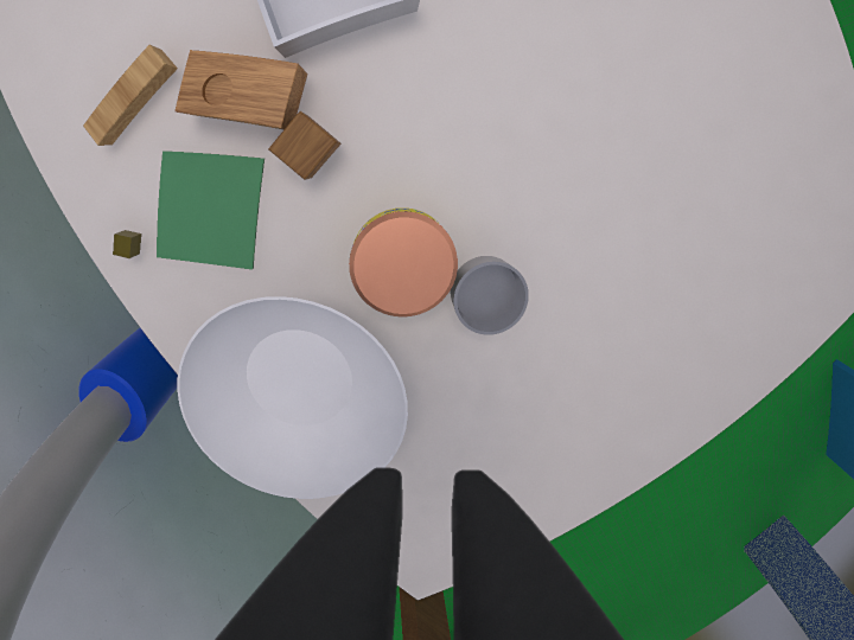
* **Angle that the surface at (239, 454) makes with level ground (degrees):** 52
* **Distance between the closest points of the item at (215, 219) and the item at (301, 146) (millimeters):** 14
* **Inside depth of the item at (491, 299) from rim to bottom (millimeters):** 23
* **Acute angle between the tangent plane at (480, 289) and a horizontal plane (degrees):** 0
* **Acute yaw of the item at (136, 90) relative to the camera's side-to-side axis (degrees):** 39
